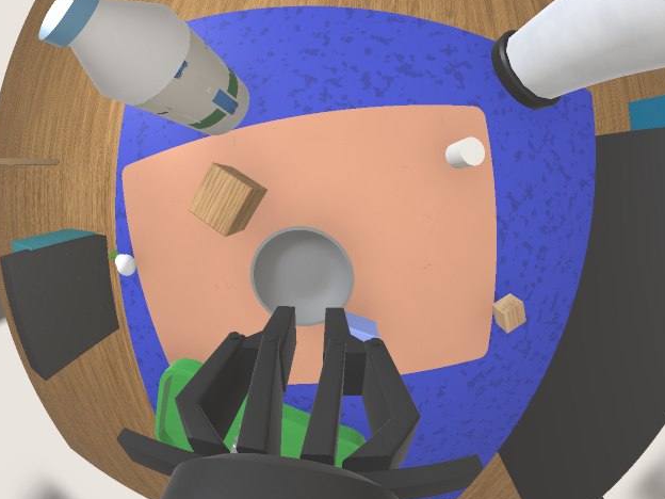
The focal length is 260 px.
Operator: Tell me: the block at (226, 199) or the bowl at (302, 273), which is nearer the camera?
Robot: the block
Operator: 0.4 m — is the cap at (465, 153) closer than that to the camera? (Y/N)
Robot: Y
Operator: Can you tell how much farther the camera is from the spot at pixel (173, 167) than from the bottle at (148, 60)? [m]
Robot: around 0.137 m
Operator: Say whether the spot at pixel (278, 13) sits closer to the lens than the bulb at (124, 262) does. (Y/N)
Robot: Y
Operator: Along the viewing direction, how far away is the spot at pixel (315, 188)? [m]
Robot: around 0.218 m
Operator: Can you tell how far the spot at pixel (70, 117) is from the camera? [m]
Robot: around 0.998 m
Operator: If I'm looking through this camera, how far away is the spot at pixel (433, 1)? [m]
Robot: around 0.847 m
